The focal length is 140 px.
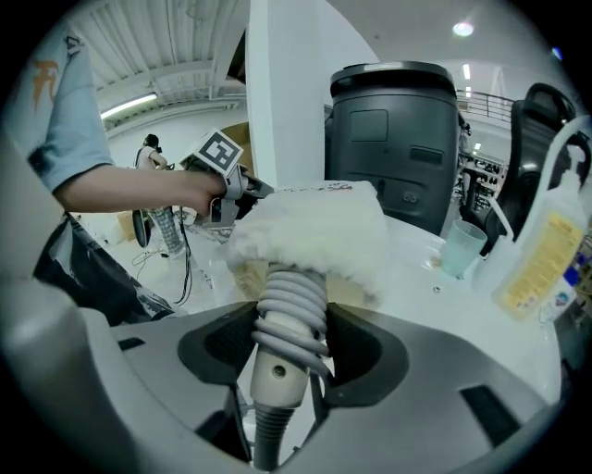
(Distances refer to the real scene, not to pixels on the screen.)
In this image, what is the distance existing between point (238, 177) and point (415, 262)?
0.40 meters

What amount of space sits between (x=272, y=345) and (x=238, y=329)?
2.4 centimetres

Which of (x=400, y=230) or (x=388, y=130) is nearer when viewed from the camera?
(x=400, y=230)

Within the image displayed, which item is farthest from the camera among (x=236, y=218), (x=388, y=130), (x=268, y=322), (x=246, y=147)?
(x=246, y=147)

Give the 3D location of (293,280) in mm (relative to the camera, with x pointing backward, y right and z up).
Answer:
(-98, -1, -33)

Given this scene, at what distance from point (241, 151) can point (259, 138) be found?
38.2 centimetres

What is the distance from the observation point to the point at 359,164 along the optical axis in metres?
0.51

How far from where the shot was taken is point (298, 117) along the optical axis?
423 mm

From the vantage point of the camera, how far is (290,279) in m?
0.10

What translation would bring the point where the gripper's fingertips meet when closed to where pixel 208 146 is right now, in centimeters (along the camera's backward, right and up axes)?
(-6.4, -12.4, 18.7)

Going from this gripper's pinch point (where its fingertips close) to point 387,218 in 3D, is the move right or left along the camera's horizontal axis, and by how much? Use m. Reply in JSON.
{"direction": "right", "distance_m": 0.281}

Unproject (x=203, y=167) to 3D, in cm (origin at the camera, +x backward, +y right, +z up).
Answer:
(-19.1, -15.1, 11.1)

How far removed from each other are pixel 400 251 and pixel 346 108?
0.58 m

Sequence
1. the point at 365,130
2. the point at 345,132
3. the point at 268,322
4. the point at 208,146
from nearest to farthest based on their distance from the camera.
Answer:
the point at 268,322 → the point at 208,146 → the point at 365,130 → the point at 345,132

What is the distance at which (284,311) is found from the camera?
0.09m

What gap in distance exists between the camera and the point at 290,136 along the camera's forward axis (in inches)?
17.52

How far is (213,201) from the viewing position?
0.21 m

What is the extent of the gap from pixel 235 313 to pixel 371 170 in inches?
24.04

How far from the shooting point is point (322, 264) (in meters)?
0.10

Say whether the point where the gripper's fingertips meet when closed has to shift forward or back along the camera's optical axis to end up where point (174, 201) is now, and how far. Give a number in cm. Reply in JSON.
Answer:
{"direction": "forward", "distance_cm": 7.3}

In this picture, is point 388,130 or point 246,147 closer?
point 388,130

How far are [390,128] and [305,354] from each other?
635 millimetres

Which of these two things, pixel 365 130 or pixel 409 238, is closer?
pixel 409 238

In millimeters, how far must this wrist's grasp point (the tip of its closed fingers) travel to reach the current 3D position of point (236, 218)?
207

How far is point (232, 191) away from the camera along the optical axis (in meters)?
0.21

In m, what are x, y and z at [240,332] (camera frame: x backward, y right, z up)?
(-0.077, -0.036, -0.064)

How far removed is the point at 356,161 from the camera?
20.13 inches
